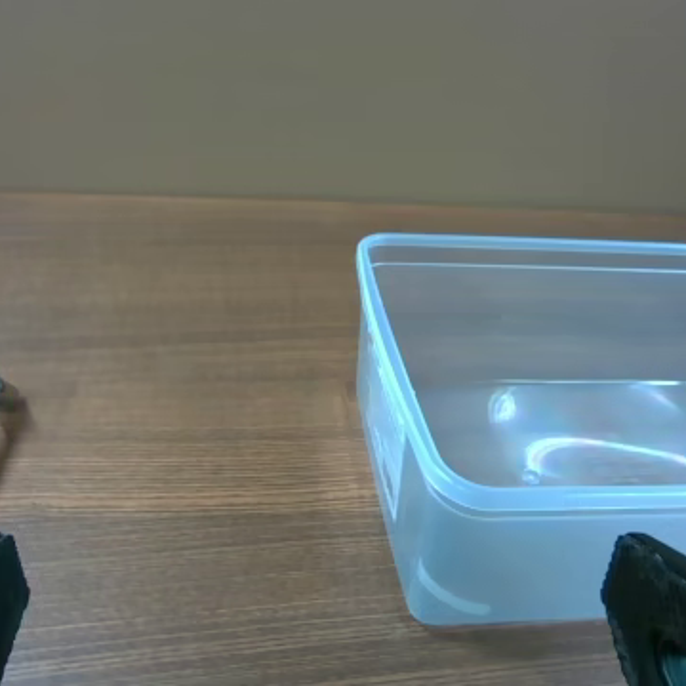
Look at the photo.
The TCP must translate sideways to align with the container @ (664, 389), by 22.6 centimetres right.
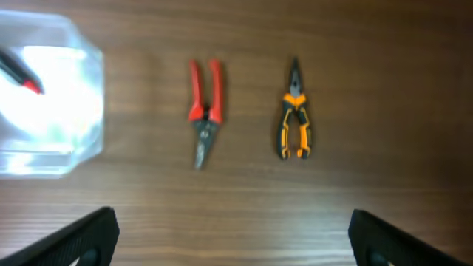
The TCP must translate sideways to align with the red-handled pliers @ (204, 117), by 4.9 centimetres left.
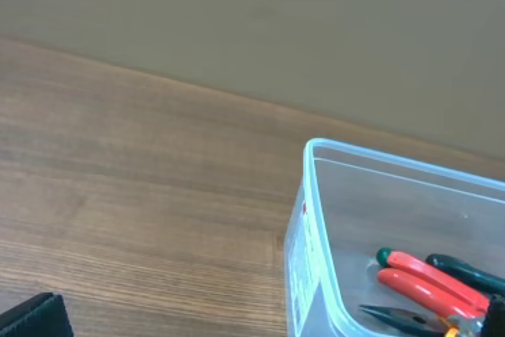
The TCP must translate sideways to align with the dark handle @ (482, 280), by 17.1 centimetres right.
